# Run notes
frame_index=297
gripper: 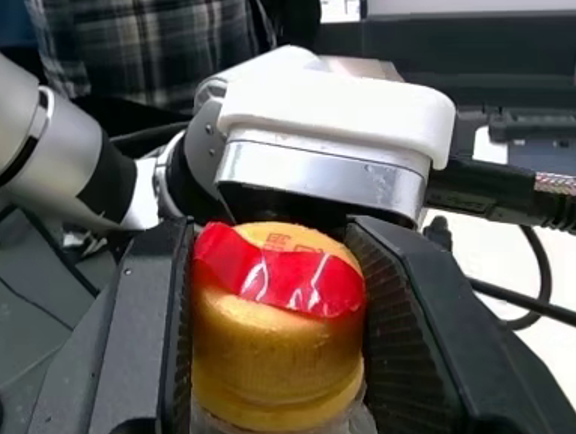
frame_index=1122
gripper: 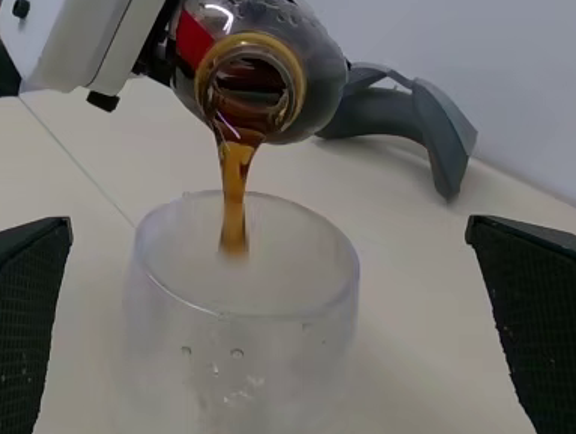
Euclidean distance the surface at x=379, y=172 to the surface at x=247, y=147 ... 433mm
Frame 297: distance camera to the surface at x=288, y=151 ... 113mm
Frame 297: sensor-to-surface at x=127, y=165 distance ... 324mm
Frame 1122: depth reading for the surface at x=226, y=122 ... 167mm
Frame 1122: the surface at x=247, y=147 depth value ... 171mm
